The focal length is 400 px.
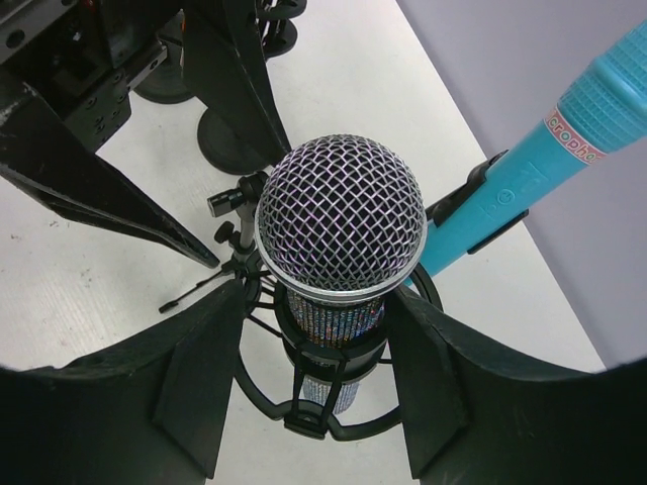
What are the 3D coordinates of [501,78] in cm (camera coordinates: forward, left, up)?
(55.3, -25.3, 22.8)

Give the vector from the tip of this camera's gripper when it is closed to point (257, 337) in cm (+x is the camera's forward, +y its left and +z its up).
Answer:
(34.4, 7.7, -10.1)

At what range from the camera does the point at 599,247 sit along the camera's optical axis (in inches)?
20.97

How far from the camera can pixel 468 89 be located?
612 mm

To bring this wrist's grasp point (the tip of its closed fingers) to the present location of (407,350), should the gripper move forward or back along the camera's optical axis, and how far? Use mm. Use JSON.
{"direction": "back", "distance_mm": 37}

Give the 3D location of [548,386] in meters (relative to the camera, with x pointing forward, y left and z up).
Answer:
(0.044, -0.026, -0.016)

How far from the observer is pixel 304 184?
0.11 m

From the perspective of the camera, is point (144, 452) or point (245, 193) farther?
point (245, 193)

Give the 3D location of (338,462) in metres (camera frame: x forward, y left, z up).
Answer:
(0.483, -0.020, -0.270)

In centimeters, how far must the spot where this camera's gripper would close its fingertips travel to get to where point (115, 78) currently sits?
12.0

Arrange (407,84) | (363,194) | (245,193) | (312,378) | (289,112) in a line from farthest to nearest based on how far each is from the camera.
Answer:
(407,84) → (289,112) → (245,193) → (312,378) → (363,194)

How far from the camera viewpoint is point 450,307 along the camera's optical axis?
1.835 feet

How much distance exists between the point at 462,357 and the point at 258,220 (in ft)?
0.23

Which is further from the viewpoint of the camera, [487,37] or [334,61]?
[334,61]

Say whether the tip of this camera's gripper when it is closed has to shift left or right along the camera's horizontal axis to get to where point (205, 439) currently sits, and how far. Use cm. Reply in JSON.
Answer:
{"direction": "left", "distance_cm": 2.7}

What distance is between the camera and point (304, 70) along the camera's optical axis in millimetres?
589

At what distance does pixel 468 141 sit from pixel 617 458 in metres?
0.65

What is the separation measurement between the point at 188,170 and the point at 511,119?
1.498ft

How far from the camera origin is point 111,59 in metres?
0.15

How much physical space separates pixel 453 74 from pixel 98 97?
590 mm

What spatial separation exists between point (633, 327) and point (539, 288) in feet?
0.41

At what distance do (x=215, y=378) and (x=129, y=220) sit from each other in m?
0.08

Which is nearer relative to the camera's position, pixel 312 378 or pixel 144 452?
pixel 144 452

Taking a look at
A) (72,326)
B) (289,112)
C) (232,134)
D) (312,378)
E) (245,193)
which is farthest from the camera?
(289,112)

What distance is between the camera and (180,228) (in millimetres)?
173

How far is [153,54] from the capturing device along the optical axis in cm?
18.6

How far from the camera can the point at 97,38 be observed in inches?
5.54
